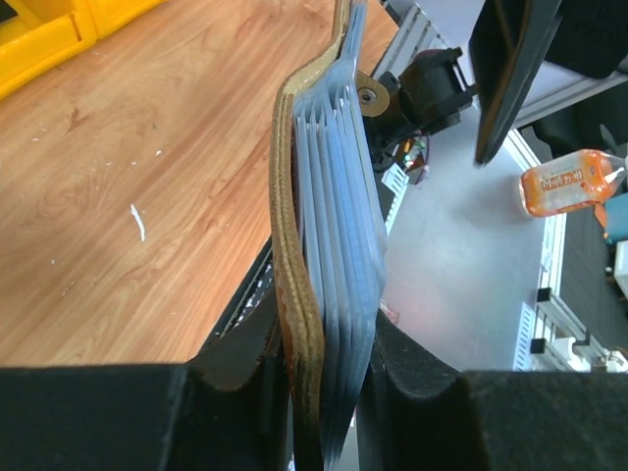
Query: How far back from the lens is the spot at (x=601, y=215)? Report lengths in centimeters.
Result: approx. 368.9 centimeters
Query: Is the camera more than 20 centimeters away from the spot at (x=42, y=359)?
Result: yes
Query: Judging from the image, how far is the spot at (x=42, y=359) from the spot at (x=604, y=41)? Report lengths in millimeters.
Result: approx. 385 millimeters
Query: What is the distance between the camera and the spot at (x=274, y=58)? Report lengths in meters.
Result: approx. 0.518 meters
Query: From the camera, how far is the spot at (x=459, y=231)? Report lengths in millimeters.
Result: approx. 680 millimeters
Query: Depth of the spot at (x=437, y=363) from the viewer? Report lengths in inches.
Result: approx. 3.3 inches
